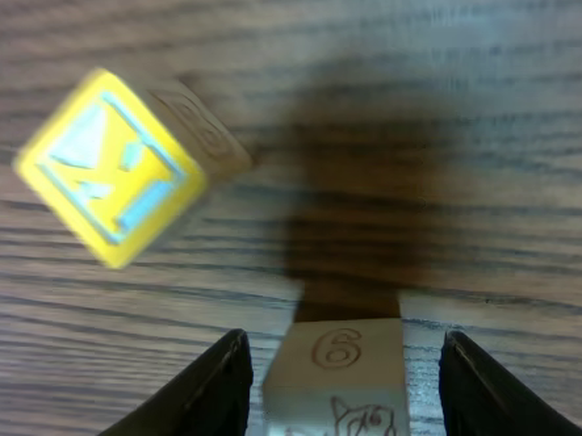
Knock the yellow block @ (103,162) into the small yellow-and-cream wooden letter cube @ (334,388): which way does the small yellow-and-cream wooden letter cube @ (334,388) go on camera, right or left? right
If a sheet slid horizontally across the camera's lens and covered the yellow block @ (103,162) before the small yellow-and-cream wooden letter cube @ (334,388), which side did it come in from, left or right? left
